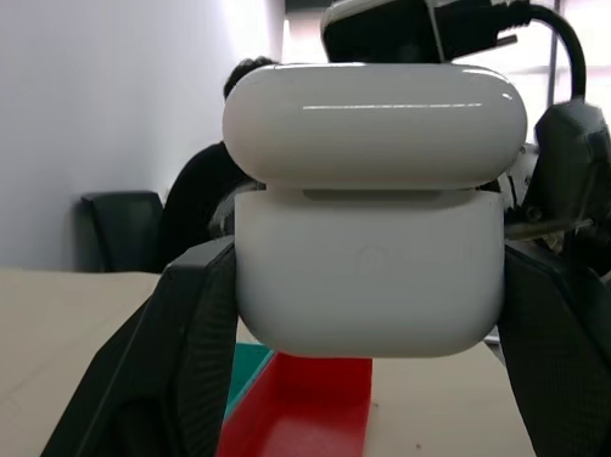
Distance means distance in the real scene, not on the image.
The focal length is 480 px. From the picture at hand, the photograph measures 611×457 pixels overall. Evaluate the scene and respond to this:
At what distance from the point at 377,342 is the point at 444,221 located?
0.082 feet

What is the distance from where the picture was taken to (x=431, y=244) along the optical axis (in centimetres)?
8.4

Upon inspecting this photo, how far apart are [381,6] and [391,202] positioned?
114mm

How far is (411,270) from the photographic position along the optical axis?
0.084m

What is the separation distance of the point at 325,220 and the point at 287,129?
0.059ft

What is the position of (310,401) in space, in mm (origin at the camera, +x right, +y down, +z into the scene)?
(5, 139, 386)

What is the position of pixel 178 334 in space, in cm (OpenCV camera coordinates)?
(-1.7, 1.4, 6.6)

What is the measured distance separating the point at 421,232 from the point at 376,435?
31.3cm

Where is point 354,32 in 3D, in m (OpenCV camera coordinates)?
(0.019, -0.074, 0.177)

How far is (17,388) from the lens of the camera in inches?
17.03

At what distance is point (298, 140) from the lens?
7.8 cm

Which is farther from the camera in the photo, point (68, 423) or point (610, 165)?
point (610, 165)

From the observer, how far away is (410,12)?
0.552 feet

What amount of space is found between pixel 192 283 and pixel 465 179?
4.8 centimetres

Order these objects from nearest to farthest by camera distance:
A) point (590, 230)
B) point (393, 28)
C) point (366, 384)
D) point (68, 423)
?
point (68, 423), point (393, 28), point (590, 230), point (366, 384)

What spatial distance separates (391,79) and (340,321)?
0.043m

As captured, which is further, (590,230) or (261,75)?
(590,230)

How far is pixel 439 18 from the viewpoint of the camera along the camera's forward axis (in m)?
0.171

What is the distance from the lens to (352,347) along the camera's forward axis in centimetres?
8.8

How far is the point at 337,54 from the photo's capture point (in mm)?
184

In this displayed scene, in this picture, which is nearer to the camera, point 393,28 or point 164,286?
point 164,286

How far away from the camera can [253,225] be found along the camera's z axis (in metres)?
0.088

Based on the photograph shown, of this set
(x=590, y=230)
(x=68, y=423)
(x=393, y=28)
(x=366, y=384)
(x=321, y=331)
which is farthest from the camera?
(x=366, y=384)
